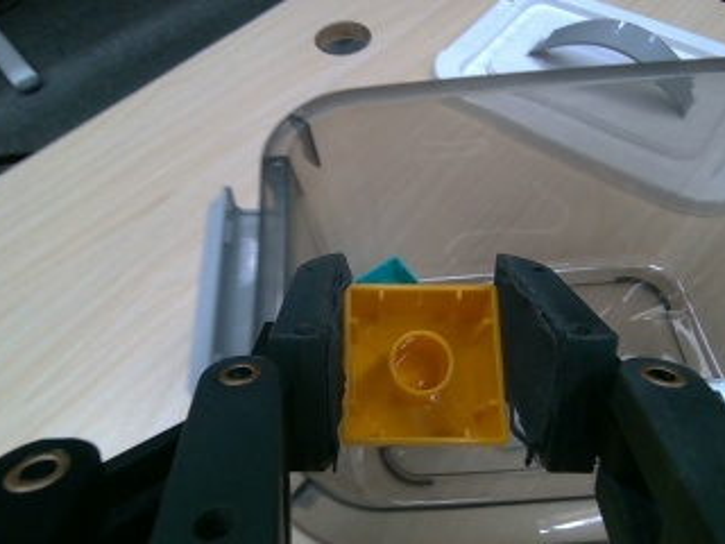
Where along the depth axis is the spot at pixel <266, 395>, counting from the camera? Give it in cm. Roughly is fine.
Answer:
Approximately 7 cm.
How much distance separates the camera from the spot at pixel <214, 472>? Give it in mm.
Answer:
54 mm or so.
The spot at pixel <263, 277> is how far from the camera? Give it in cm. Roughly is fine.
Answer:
It's roughly 16 cm from the lens.
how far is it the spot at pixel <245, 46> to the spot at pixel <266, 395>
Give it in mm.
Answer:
They're about 434 mm apart.
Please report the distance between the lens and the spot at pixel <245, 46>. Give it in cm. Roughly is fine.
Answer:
Somewhere near 43 cm.
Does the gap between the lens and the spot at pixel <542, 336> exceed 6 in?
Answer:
no
